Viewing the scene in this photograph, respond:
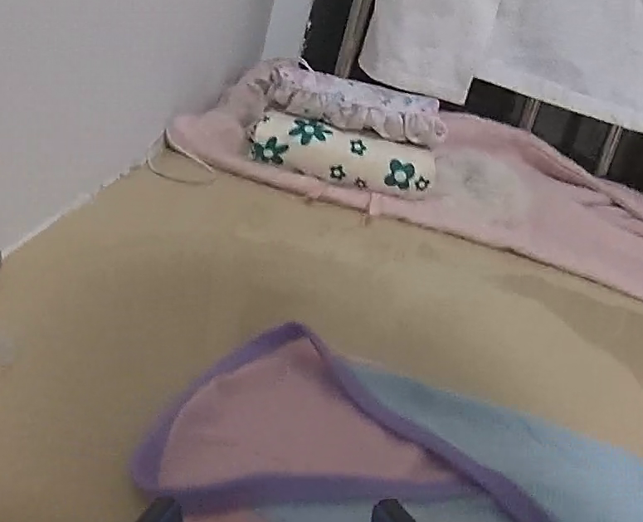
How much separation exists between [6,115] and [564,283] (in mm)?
465

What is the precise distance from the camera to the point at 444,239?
0.546m

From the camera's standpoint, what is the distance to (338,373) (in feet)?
0.985

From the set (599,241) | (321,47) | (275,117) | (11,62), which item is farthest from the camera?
(321,47)

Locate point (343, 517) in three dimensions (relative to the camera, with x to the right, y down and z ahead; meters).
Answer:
(0.009, 0.094, 0.216)

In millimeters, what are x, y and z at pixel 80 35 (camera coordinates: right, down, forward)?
(-150, -152, 362)

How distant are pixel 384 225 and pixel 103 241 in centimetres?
25.0

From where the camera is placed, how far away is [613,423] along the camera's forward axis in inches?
13.27

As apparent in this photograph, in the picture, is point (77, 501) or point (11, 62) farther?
point (11, 62)

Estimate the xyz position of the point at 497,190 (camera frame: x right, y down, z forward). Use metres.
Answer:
(0.180, -0.076, 0.617)

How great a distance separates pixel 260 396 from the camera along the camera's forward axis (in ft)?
0.901

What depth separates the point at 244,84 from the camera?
2.448ft

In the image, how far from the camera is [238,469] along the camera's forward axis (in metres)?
0.226

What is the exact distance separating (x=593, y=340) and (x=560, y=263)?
138mm

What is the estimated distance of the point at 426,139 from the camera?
1.823 ft

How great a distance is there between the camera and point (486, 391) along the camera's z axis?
12.97 inches

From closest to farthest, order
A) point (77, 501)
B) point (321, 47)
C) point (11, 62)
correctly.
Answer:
point (77, 501), point (11, 62), point (321, 47)

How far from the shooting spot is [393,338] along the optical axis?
1.176ft

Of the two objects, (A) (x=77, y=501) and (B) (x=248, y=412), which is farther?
(B) (x=248, y=412)

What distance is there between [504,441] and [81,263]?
255 mm

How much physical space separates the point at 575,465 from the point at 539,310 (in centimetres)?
19.7

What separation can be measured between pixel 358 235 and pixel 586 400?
8.84 inches

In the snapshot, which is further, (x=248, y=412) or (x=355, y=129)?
(x=355, y=129)
